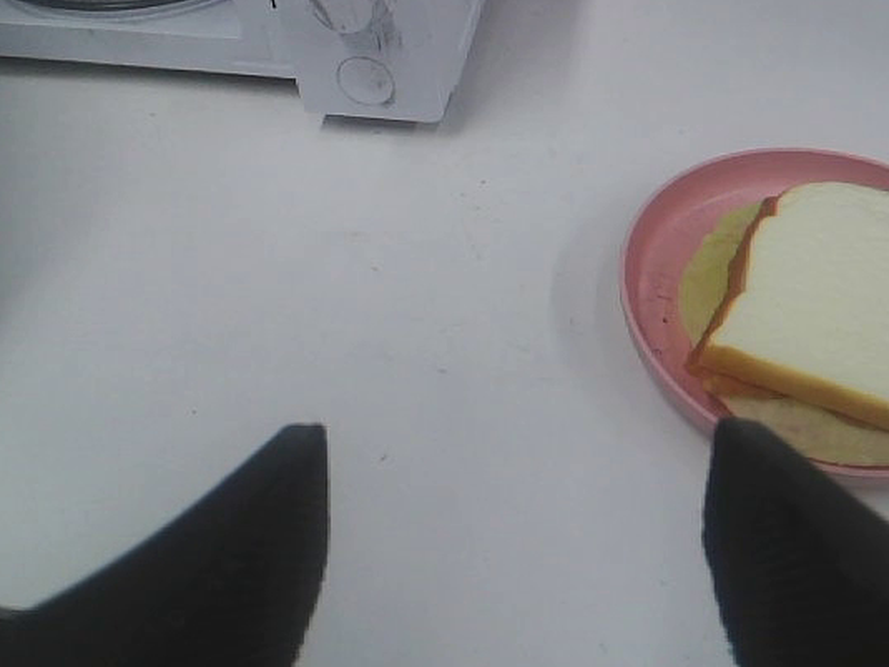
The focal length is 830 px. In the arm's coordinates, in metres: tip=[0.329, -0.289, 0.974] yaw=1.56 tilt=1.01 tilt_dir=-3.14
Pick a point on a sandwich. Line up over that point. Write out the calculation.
Sandwich: pixel (851, 305)
Where the gripper would land: below the picture
Offset right in the picture ≈ 0.160 m
Offset up in the picture ≈ 0.170 m
Picture right, in the arm's axes = (cos(yaw), sin(yaw)) = (cos(1.56), sin(1.56)) = (0.011, 1.000)
Picture up, in the arm's axes = (-sin(yaw), cos(yaw)) = (-1.000, 0.011)
Move = offset right × picture right + offset up × picture up = 0.160 × (0.011, 1.000) + 0.170 × (-1.000, 0.011) = (-0.168, 0.162) m
Target = tip + move = (0.329, -0.289) + (-0.168, 0.162) = (0.161, -0.127) m
Distance to move = √((-0.168)² + 0.162²) = 0.233 m
Lined up before moving (within 0.02 m)? 0.233 ≥ 0.02, so no
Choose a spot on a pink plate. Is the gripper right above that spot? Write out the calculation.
Pink plate: pixel (657, 255)
Where the gripper would land: below the picture
Offset right in the picture ≈ 0.084 m
Offset up in the picture ≈ 0.238 m
Picture right, in the arm's axes = (cos(yaw), sin(yaw)) = (cos(1.56), sin(1.56)) = (0.011, 1.000)
Picture up, in the arm's axes = (-sin(yaw), cos(yaw)) = (-1.000, 0.011)
Move = offset right × picture right + offset up × picture up = 0.084 × (0.011, 1.000) + 0.238 × (-1.000, 0.011) = (-0.237, 0.087) m
Target = tip + move = (0.329, -0.289) + (-0.237, 0.087) = (0.092, -0.202) m
Distance to move = √((-0.237)² + 0.087²) = 0.252 m
Lined up (within 0.02 m)? 0.252 ≥ 0.02, so no
